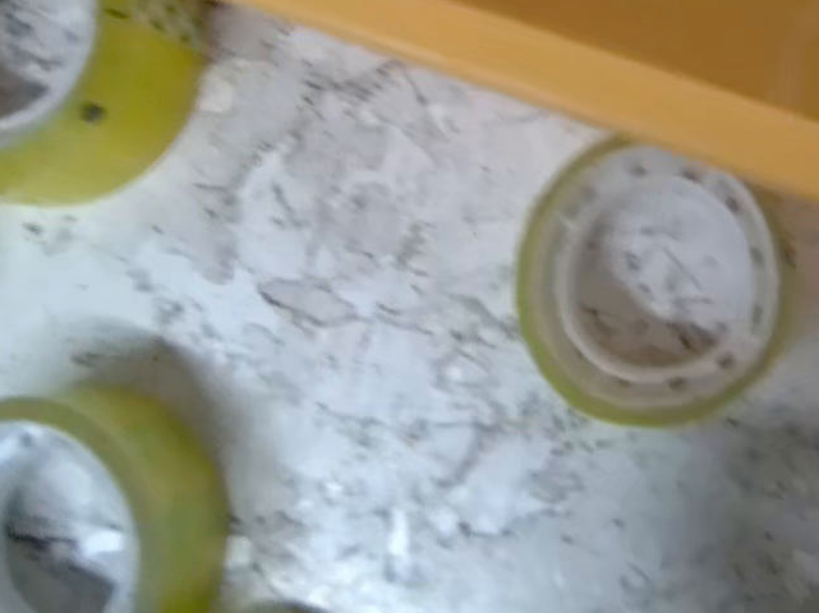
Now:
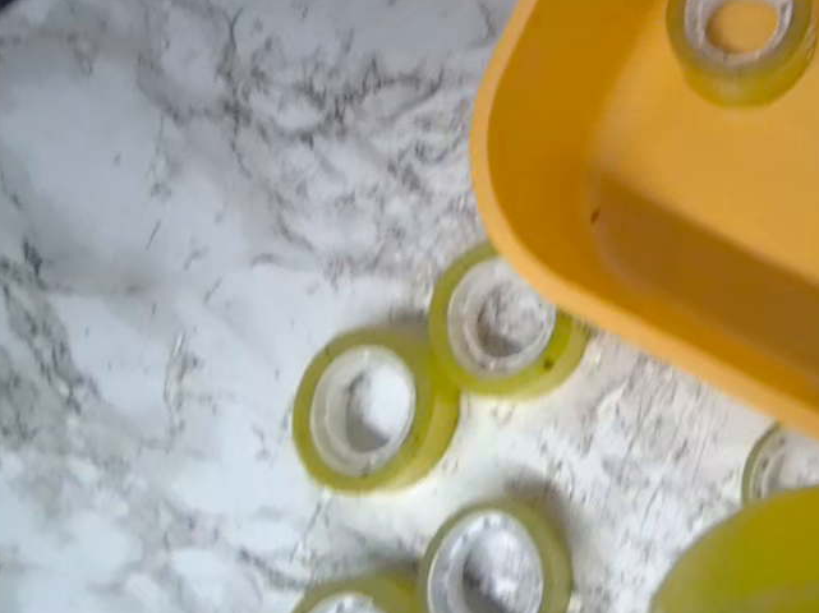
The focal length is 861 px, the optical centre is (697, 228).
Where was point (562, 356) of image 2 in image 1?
[132, 94]
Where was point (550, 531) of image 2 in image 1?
[167, 433]
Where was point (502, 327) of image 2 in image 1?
[29, 66]
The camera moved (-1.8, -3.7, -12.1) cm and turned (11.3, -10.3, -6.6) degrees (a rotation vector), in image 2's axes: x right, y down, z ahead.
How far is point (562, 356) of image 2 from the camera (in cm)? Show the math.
Same point in image 1: (132, 94)
Lens distortion: small, but non-square pixels can throw off triangulation
Depth by eye ≈ 26.6 cm
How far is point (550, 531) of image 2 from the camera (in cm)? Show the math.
Same point in image 1: (167, 433)
Lens distortion: small, but non-square pixels can throw off triangulation
Depth by eye ≈ 25.9 cm
